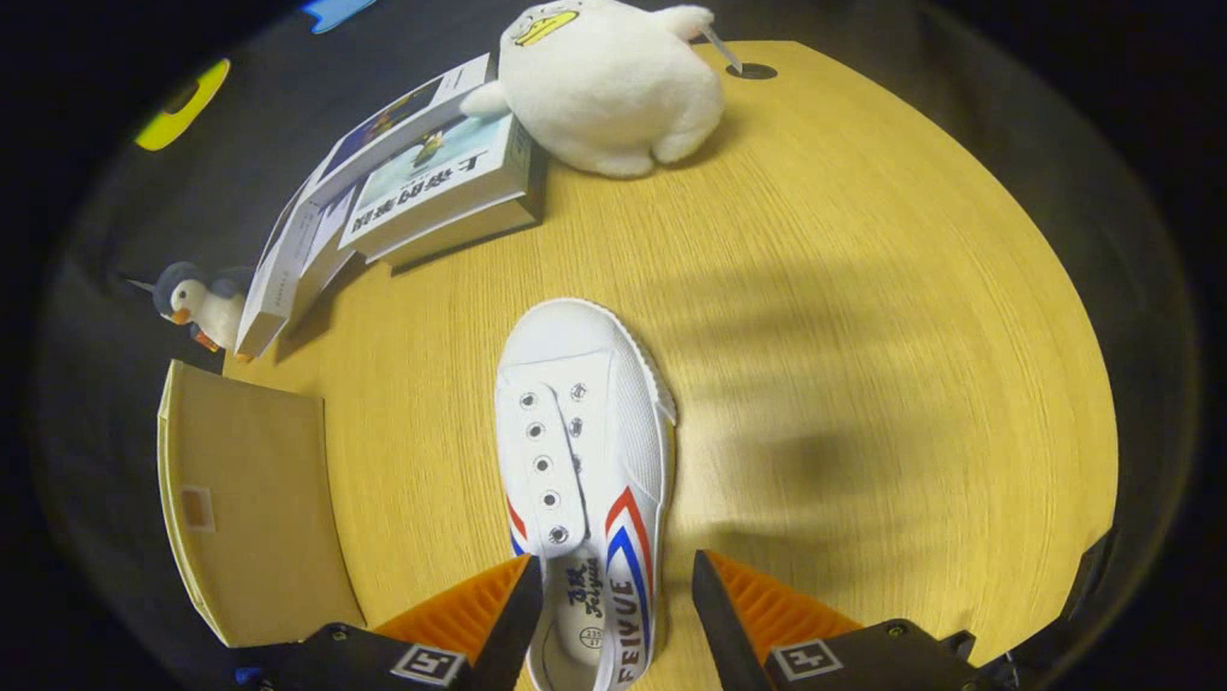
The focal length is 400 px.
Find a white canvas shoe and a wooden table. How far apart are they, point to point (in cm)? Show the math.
White canvas shoe: at (582, 485), depth: about 17.1 cm
Wooden table: at (859, 317), depth: about 18.7 cm
Offset across the image: about 17.8 cm
Depth offset = 18.7 - 17.1 = 1.6 cm
Distance = sqrt(offset across the image^2 + depth offset^2) = sqrt(17.8^2 + 1.6^2) = 17.9 cm
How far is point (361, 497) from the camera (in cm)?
28.6
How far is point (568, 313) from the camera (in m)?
0.195
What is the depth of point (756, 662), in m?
0.070
